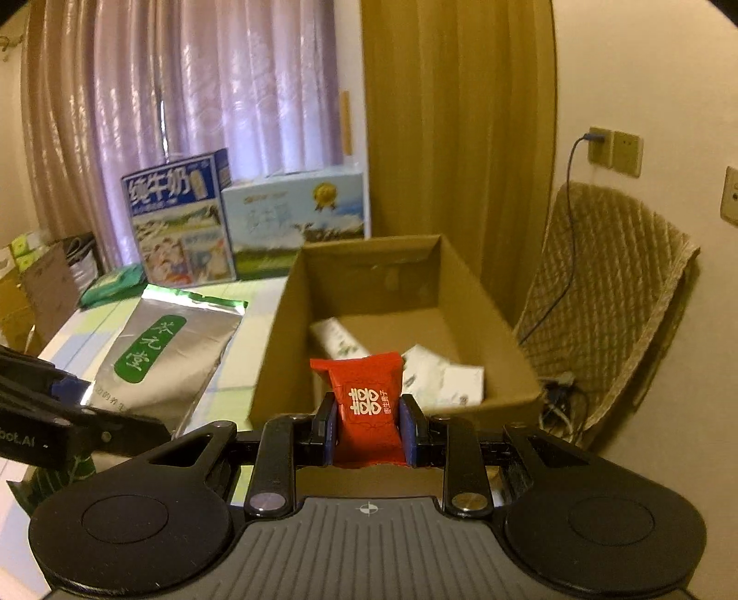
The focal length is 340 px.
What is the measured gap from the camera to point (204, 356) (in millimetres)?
176

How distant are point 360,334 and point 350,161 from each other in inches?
29.96

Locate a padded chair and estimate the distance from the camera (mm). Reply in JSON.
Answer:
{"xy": [609, 286], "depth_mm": 568}

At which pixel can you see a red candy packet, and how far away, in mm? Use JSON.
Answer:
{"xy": [367, 402], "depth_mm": 134}

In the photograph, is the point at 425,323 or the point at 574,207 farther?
the point at 574,207

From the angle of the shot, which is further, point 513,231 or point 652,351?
point 513,231

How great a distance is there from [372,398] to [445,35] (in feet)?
2.684

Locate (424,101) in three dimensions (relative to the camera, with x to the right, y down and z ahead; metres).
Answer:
(0.127, -0.489, 0.655)

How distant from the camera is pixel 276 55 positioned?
114.4 centimetres

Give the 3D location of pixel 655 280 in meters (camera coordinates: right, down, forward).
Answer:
(0.497, -0.069, 0.441)

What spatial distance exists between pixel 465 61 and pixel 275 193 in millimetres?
531

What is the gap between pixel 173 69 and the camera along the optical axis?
3.506ft

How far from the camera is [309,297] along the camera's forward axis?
51.3 centimetres

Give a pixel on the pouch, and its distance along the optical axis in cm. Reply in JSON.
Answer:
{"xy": [162, 356], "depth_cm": 15.9}

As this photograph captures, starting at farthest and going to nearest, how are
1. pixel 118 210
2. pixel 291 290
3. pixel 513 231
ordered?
1. pixel 118 210
2. pixel 513 231
3. pixel 291 290

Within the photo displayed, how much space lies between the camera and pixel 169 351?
164mm

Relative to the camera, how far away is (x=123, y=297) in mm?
662

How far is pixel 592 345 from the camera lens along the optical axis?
2.035 ft

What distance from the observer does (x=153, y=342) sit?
16.2cm

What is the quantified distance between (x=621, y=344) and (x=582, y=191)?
34.5cm
